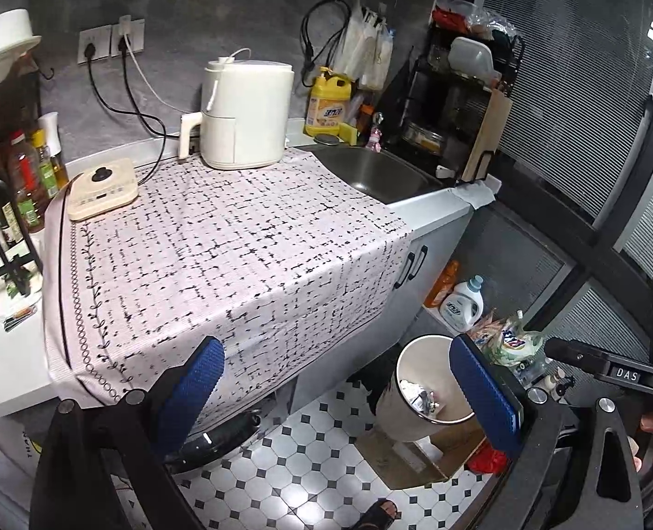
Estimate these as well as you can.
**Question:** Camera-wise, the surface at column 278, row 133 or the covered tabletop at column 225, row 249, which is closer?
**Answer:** covered tabletop at column 225, row 249

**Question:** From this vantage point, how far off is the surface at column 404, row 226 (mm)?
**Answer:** 565

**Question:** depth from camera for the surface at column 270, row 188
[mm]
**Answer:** 586

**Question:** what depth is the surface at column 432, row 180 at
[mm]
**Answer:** 797

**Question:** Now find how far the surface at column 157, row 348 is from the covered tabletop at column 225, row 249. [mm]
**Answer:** 190

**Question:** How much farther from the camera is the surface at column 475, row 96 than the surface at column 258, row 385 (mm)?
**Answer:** 175

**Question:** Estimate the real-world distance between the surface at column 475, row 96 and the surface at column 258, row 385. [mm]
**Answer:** 951

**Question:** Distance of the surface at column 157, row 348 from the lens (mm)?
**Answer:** 297

